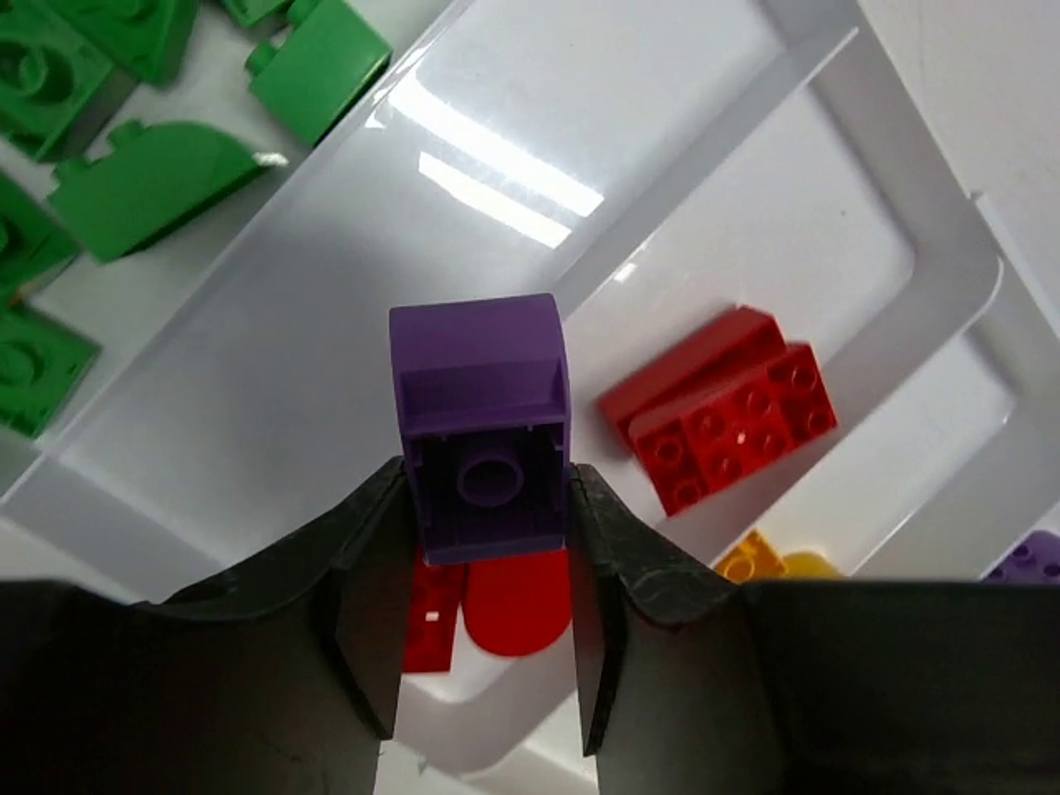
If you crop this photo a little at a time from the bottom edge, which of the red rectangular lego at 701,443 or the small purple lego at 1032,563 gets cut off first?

The small purple lego.

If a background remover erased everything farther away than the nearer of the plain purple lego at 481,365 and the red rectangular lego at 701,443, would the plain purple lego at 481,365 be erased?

No.

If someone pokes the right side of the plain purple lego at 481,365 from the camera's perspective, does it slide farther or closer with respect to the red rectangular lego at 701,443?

Farther.

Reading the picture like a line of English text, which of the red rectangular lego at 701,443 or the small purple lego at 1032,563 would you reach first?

The red rectangular lego.

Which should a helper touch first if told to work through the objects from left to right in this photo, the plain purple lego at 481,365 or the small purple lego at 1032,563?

The plain purple lego.

